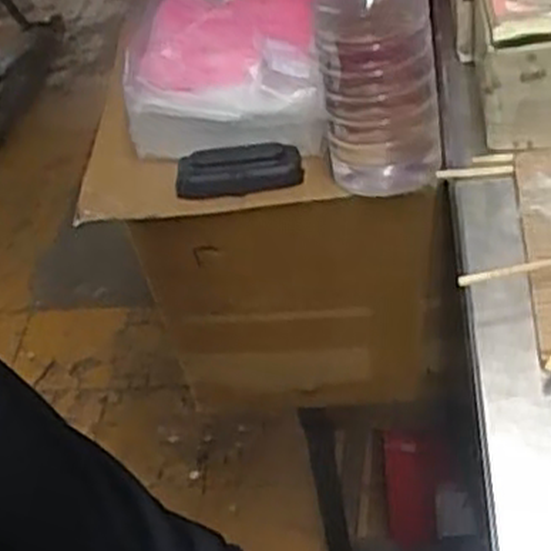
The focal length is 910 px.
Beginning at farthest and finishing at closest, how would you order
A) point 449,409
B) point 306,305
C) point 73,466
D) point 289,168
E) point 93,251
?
point 93,251
point 449,409
point 306,305
point 289,168
point 73,466

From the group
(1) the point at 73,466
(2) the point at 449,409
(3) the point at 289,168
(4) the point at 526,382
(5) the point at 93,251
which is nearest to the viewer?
(1) the point at 73,466

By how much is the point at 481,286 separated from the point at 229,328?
404mm

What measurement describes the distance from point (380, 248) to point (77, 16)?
225.4 centimetres

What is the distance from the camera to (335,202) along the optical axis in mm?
772

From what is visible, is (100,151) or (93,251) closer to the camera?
(100,151)

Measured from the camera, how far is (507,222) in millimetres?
638

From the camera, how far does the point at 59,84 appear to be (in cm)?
255.8

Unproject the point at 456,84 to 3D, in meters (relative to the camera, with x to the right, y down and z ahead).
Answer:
(0.141, -0.149, 0.714)

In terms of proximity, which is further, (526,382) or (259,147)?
(259,147)

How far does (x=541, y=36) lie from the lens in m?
0.576

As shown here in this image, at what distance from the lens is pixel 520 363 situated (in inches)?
19.61

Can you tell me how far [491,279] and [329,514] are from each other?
2.449 feet

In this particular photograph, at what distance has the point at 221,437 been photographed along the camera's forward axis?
5.072ft

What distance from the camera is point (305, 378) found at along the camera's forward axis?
939mm

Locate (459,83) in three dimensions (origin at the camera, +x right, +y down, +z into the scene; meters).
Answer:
(0.143, -0.150, 0.713)

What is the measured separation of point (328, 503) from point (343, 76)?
67.7cm

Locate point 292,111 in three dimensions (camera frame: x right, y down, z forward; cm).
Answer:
(1.5, -14.3, 79.3)

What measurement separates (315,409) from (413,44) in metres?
0.449

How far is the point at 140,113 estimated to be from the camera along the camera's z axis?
0.804 metres

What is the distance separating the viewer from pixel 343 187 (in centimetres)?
78.6

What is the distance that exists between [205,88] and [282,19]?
91mm

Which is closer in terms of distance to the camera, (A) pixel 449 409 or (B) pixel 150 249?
(B) pixel 150 249
